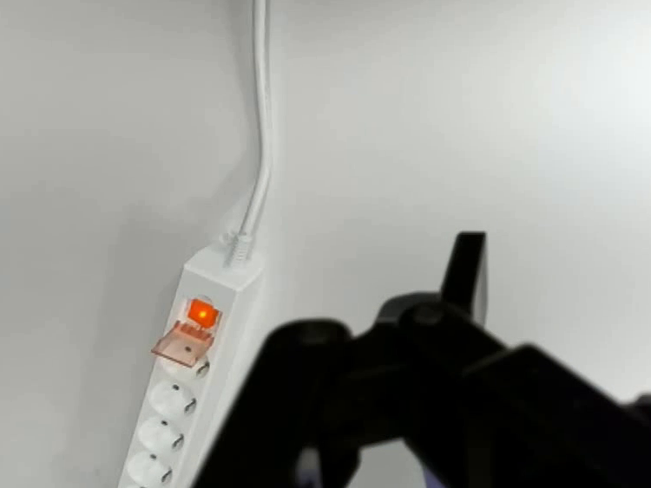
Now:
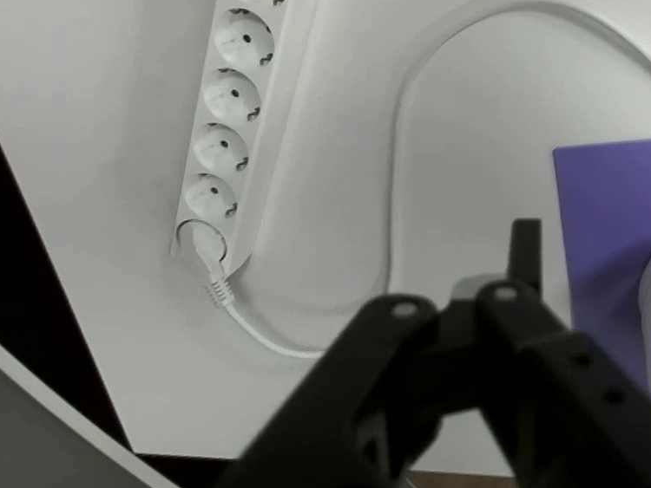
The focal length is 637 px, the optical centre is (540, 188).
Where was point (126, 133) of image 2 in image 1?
[71, 436]
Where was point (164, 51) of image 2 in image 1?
[108, 381]
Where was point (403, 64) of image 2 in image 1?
hidden
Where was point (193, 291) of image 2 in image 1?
out of view
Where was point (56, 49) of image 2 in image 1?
[17, 377]
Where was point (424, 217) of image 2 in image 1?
out of view
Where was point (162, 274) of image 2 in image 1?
out of view
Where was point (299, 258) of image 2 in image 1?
out of view
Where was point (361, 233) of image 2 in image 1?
out of view
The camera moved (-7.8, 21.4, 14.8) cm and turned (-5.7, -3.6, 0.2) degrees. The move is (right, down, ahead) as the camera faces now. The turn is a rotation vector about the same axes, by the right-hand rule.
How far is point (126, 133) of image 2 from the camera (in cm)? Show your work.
In image 1: (71, 436)
Lens distortion: small
With the camera's turn undone = (71, 436) rotated by (5.7, 3.6, -0.2) degrees = (144, 358)
Disparity in y = 358 - 133 = 225 px
Pixels from centre = 358 - 188 = 170 px
Depth = (focal length * move down - pixels from centre * move ahead) / disparity = (637 * 21.4 - 170 * 14.8) / 225 = (13631.8 - 2516) / 225 = 11115.8 / 225 = 49.4 cm
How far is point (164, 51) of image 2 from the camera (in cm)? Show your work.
In image 1: (108, 381)
Lens distortion: small
With the camera's turn undone = (108, 381) rotated by (5.7, 3.6, -0.2) degrees = (174, 309)
Disparity in y = 309 - 51 = 258 px
Pixels from centre = 309 - 188 = 121 px
Depth = (focal length * move down - pixels from centre * move ahead) / disparity = (637 * 21.4 - 121 * 14.8) / 258 = (13631.8 - 1790.8) / 258 = 11841 / 258 = 45.9 cm
